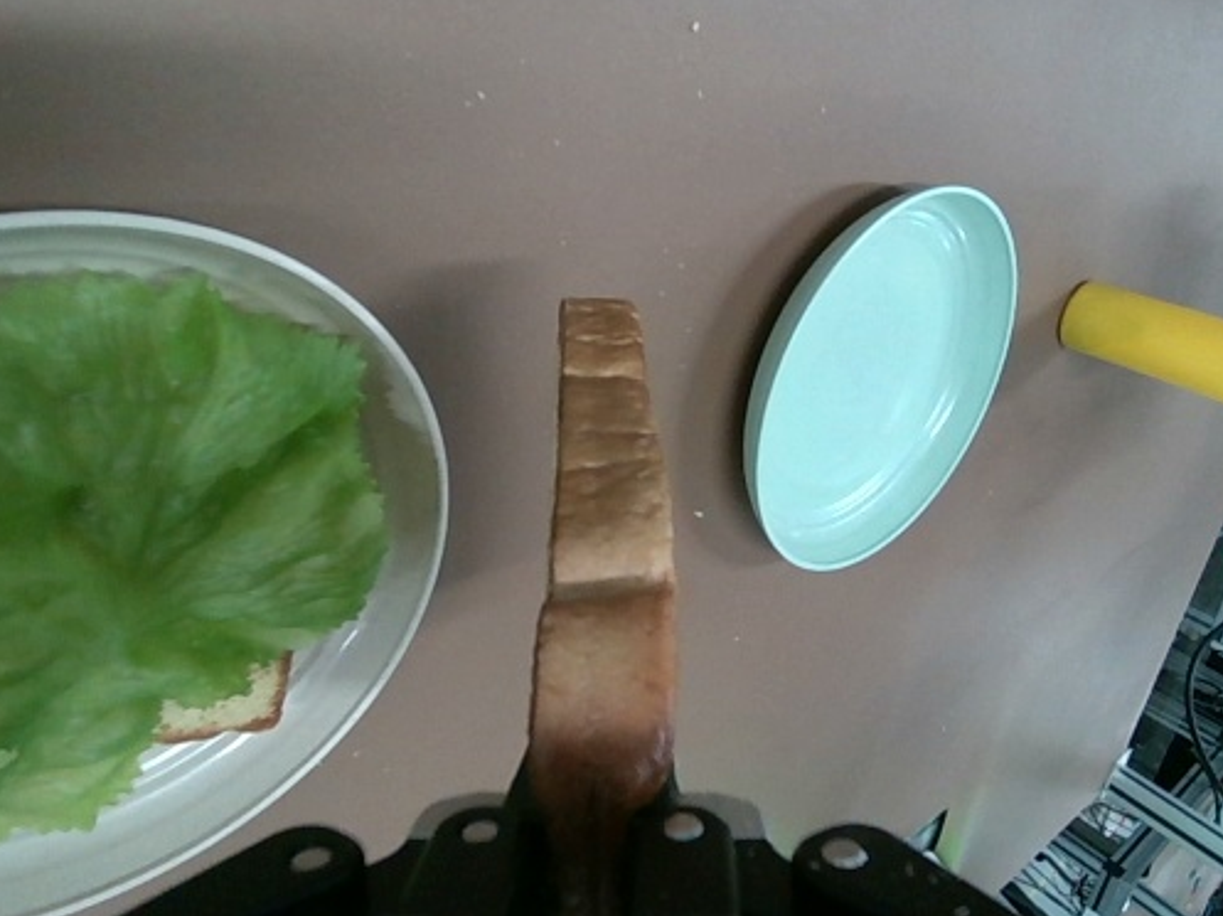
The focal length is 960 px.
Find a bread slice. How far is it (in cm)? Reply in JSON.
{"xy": [601, 715], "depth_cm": 13.2}
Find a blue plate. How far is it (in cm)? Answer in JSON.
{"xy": [882, 365], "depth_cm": 50.0}
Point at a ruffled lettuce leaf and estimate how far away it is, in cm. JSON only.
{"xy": [126, 506], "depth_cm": 23.3}
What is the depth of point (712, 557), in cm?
47.3
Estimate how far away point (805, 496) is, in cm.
49.7
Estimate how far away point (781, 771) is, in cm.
62.0
